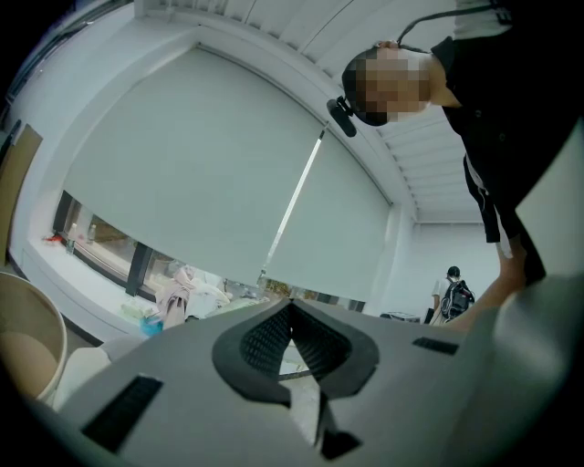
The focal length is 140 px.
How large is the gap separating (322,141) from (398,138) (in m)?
1.184

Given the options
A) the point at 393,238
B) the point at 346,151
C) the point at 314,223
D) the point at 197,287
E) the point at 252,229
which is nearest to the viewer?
the point at 197,287

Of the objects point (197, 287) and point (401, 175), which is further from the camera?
point (401, 175)

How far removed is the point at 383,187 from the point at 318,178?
158.2 cm

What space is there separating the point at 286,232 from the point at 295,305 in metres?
0.994

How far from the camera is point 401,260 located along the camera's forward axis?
205.0 centimetres

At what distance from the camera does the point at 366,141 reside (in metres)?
1.485

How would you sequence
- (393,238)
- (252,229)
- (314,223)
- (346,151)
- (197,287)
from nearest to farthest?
(197,287) < (252,229) < (314,223) < (346,151) < (393,238)

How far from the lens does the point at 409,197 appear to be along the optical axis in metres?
2.073

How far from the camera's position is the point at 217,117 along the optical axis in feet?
2.576

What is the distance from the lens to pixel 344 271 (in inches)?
58.13

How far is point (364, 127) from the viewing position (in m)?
1.327

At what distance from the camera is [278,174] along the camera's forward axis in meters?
1.055

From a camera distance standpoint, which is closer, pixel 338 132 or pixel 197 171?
pixel 197 171

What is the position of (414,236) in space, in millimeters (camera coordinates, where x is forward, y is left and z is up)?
(2369, -2644, -74)

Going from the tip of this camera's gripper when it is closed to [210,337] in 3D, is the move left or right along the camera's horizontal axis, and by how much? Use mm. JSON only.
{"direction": "left", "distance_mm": 48}

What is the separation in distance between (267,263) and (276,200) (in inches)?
19.10

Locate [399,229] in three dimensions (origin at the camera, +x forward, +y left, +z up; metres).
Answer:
(1.968, -1.812, 0.065)

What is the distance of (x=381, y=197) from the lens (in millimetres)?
2053

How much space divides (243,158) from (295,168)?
17.77 inches

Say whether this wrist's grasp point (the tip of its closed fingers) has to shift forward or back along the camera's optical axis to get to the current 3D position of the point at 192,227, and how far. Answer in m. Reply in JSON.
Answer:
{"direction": "forward", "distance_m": 0.628}

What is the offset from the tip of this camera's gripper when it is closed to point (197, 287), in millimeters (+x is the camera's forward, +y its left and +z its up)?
(571, 555, -266)

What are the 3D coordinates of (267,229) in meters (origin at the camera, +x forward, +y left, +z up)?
(1.004, 0.174, 0.028)

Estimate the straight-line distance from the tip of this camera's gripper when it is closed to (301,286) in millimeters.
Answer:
1138

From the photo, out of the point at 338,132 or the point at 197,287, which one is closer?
the point at 197,287

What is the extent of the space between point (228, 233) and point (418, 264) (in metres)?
3.245

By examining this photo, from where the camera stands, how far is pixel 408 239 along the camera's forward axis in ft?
7.455
